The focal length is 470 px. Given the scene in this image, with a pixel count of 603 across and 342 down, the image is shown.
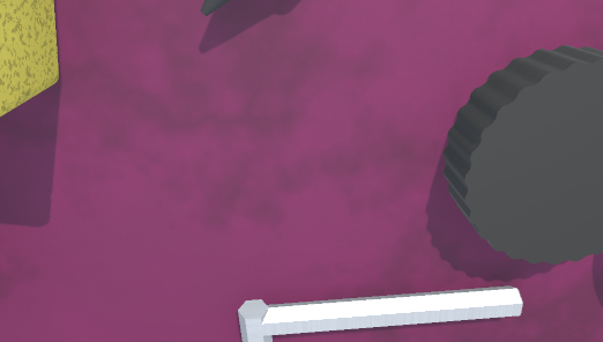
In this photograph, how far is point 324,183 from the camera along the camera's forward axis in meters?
0.127

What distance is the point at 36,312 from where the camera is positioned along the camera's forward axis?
139 millimetres

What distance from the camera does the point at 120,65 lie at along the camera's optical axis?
11.1 centimetres

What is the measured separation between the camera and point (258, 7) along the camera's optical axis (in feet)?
0.352

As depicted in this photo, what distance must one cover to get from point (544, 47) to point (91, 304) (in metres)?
0.143

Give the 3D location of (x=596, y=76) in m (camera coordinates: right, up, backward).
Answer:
(0.064, 0.020, -0.104)

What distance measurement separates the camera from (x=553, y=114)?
0.107m

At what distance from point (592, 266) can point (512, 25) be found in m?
0.081

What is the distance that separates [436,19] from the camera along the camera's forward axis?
111 millimetres

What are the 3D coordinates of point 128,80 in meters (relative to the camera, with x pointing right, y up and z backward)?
(-0.042, 0.022, -0.112)

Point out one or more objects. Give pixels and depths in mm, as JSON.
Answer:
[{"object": "hex key", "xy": [358, 316], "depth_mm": 137}, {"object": "cap", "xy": [567, 153], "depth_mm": 111}]

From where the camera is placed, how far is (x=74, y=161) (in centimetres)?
12.0

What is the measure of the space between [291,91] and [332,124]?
0.013 metres

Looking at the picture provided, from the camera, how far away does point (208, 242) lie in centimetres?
13.3
